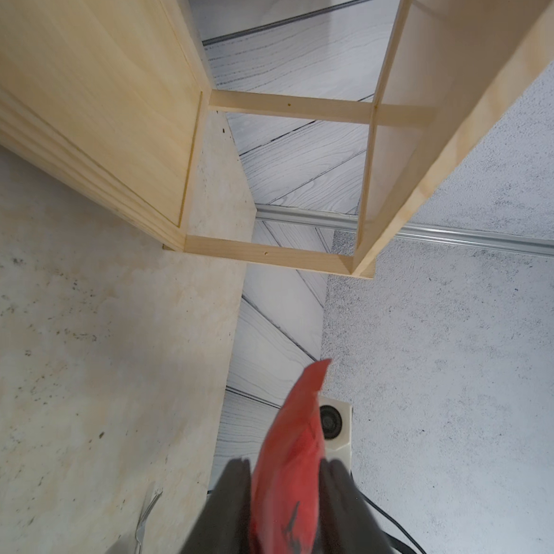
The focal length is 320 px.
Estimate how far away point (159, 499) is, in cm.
44.6
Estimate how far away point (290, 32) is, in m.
0.38
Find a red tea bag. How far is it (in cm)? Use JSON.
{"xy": [286, 474], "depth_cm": 8.0}
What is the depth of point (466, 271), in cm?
77.1
